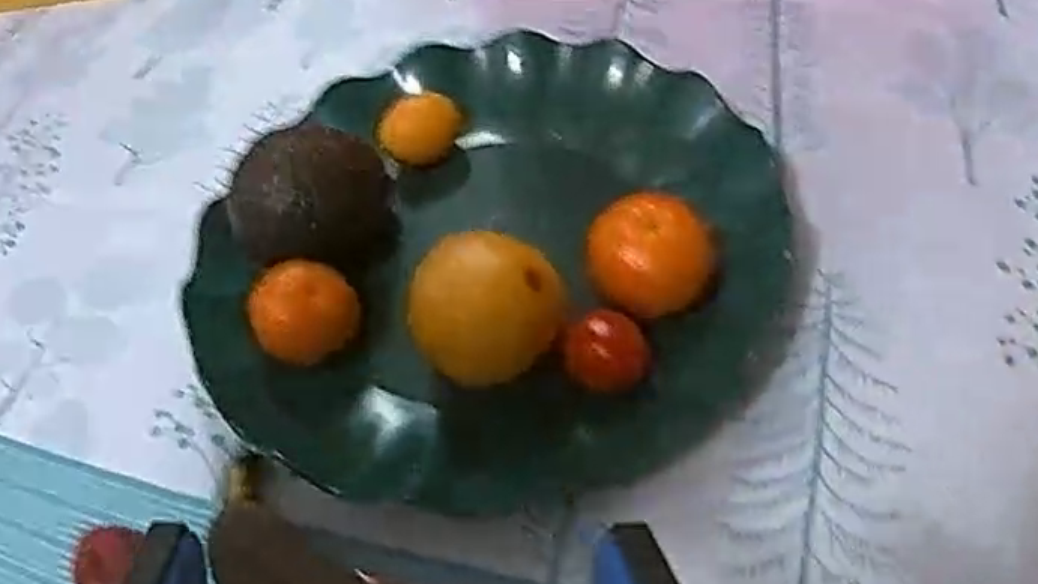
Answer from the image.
Operator: Swinging the camera right or left: which one points it more at the avocado?
Robot: Left
Operator: Splitting the image down the middle, would the left piece hold less or more of the avocado than the right piece?
Robot: More
Operator: If you crop this photo from the top edge downward, is the large yellow fruit at [488, 304] the last of the two to be cut away, compared with the avocado?
Robot: Yes
